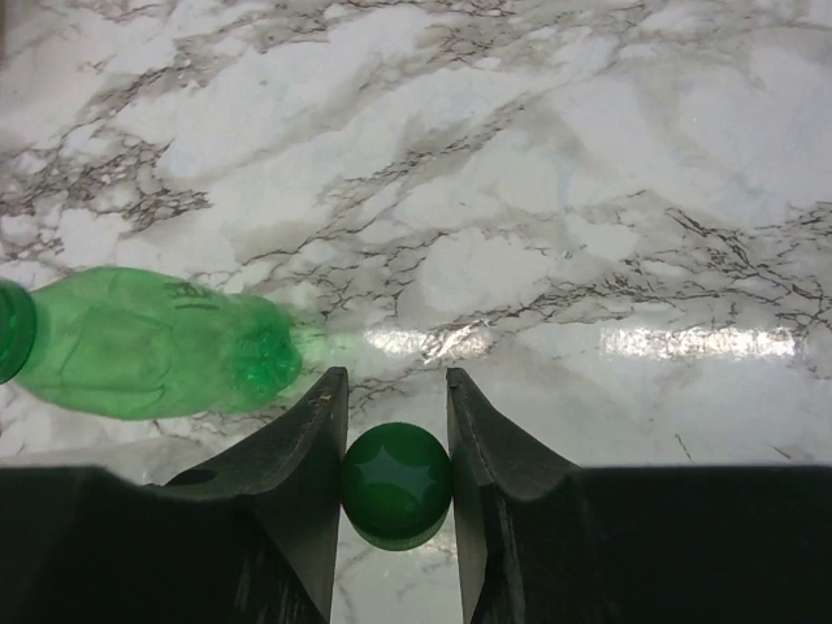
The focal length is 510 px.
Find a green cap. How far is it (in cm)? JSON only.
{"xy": [397, 484], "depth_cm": 12.1}
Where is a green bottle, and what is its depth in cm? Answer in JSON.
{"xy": [117, 343], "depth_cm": 17.0}
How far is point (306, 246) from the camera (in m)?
0.288
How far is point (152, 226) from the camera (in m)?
0.323
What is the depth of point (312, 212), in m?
0.289
